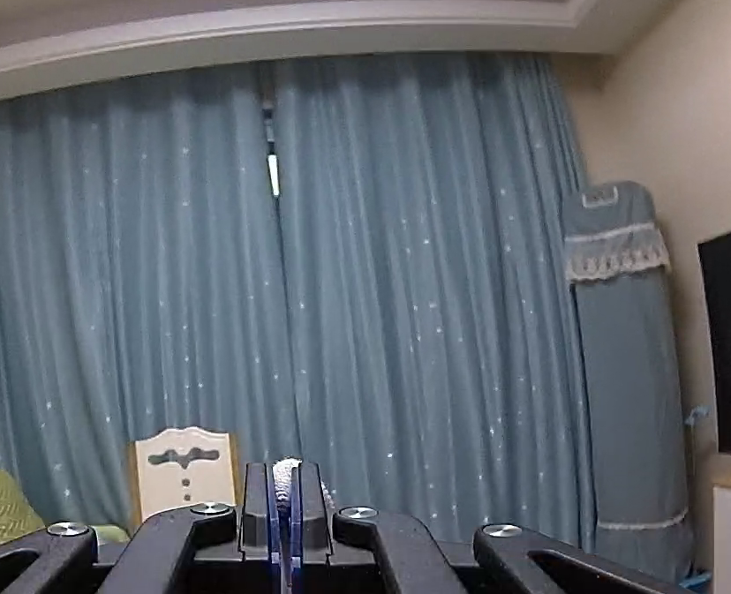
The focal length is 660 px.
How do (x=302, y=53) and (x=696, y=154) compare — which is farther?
(x=302, y=53)

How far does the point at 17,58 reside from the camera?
2217 millimetres

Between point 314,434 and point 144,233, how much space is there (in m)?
1.076

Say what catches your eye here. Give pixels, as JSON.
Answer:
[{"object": "white lace", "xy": [287, 474]}]

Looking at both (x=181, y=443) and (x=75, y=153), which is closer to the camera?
(x=181, y=443)

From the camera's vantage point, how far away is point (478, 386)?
2656 mm

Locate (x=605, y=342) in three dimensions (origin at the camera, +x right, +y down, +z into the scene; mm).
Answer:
(932, 166, 2432)

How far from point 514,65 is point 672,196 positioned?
3.189 feet

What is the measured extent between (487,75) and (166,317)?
1.804 meters

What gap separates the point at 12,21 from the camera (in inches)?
86.92

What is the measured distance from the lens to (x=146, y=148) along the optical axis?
264.7 cm

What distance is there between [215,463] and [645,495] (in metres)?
1.603

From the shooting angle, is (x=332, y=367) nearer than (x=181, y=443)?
No

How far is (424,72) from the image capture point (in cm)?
286.9

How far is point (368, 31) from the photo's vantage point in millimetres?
2488

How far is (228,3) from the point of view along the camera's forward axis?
2.382 meters

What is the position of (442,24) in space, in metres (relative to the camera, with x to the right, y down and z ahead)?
(0.331, -1.095, 2.486)

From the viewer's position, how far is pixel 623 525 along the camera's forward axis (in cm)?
232.9
